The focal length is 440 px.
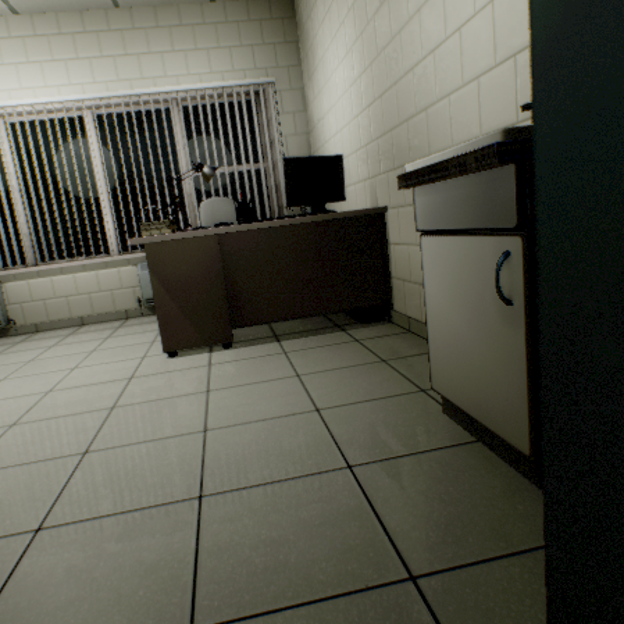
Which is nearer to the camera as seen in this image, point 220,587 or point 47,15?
point 220,587

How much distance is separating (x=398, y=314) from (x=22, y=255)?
4323mm

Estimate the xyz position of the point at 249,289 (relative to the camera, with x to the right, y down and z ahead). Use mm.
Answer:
(-466, -161, 3208)

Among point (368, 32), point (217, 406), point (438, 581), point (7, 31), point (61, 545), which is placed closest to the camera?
point (438, 581)

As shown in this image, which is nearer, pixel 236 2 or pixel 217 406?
pixel 217 406

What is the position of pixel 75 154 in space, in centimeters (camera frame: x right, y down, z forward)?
(-269, -178, 485)

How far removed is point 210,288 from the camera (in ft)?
10.2

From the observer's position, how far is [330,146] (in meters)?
4.41

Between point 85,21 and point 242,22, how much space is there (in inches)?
65.1

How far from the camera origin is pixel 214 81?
4.87 m

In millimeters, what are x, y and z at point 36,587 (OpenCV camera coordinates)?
(-707, 704, 1106)

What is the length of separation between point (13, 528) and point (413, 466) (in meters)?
1.29

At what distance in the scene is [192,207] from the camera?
5.13 metres

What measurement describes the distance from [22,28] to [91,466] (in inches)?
194

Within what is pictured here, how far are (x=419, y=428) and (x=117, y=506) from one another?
3.62 ft

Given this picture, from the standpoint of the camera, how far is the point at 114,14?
14.9ft

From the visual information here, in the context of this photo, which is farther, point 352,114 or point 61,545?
point 352,114

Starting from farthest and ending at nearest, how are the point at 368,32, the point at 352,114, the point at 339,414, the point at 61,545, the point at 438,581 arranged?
the point at 352,114 → the point at 368,32 → the point at 339,414 → the point at 61,545 → the point at 438,581

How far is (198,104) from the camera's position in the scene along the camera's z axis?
502 centimetres

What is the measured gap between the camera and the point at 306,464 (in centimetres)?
156

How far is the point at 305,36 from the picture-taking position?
15.4 feet

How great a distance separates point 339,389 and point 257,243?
1395mm

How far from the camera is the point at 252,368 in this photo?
2694 mm
